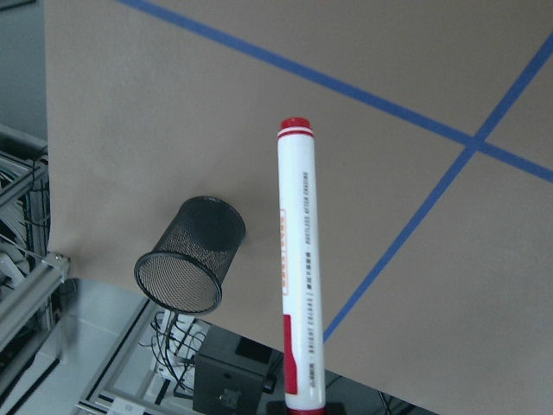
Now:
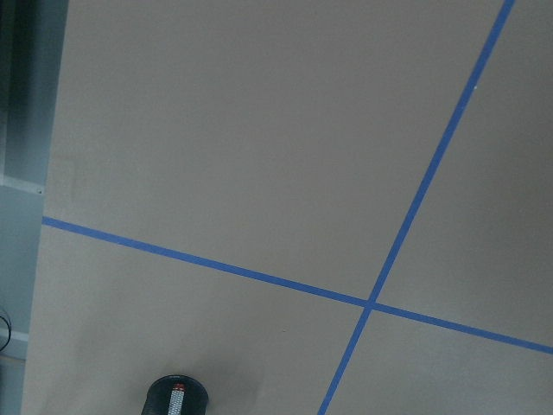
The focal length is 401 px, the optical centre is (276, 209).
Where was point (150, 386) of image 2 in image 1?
[180, 205]
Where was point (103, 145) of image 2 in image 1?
out of view
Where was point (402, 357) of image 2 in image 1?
[500, 224]
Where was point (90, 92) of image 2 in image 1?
out of view
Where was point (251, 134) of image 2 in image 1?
out of view
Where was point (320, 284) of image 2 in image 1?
[410, 101]
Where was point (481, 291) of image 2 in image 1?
out of view
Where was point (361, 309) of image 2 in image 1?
[461, 147]
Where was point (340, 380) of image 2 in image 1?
[407, 239]
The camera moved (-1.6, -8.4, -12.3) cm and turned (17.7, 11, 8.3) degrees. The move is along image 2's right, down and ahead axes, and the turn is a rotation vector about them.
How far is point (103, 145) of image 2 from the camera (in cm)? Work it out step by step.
Match in image 1: out of view, so can't triangulate
Estimated depth: about 42.5 cm
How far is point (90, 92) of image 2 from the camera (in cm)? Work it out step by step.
Match in image 1: out of view, so can't triangulate
Estimated depth: about 40.6 cm
